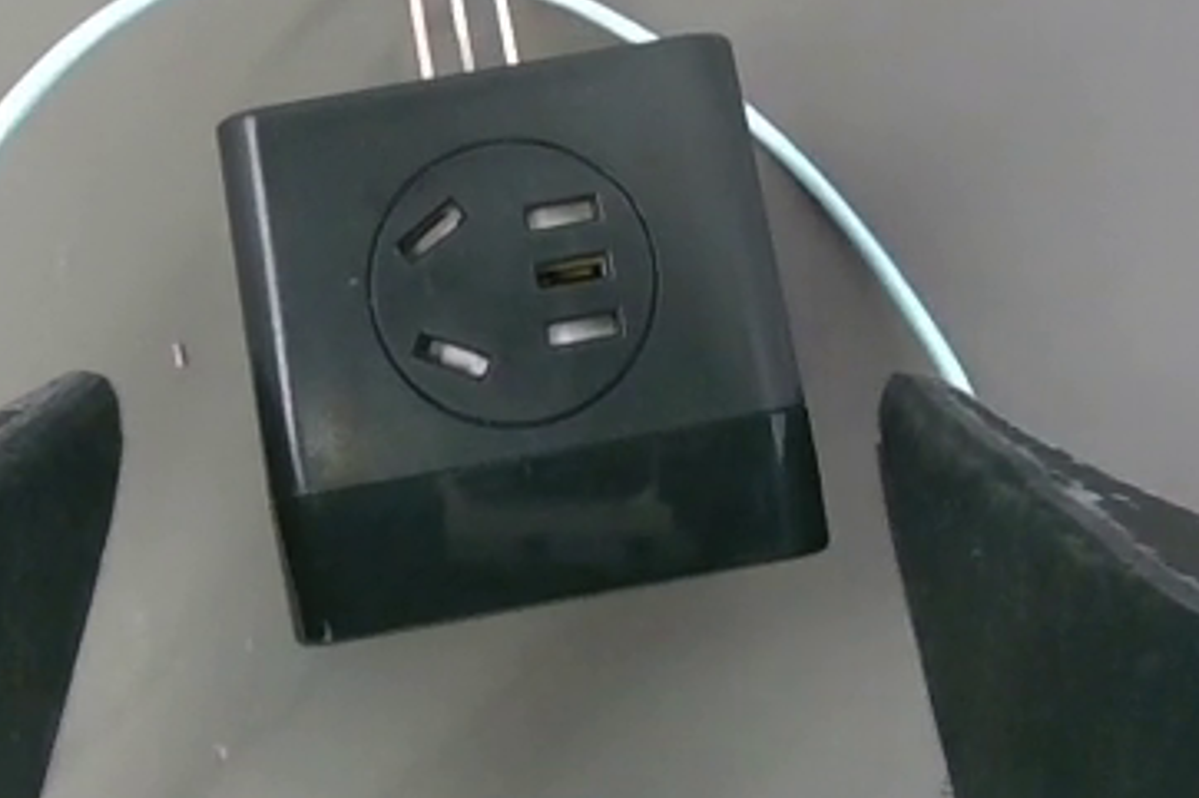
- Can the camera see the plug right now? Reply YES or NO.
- YES
